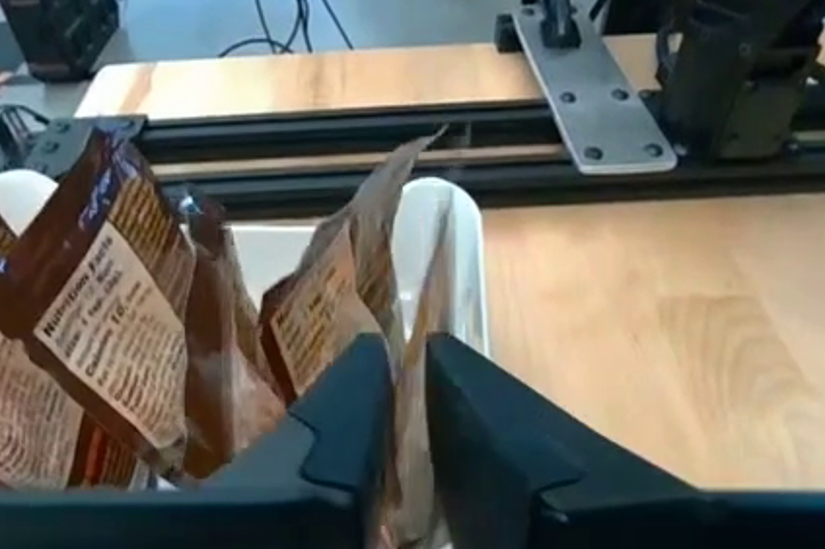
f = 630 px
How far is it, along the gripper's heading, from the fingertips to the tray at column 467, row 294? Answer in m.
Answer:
The tray at column 467, row 294 is 0.077m ahead.
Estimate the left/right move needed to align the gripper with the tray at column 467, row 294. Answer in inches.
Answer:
My estimate is 1.0in right.
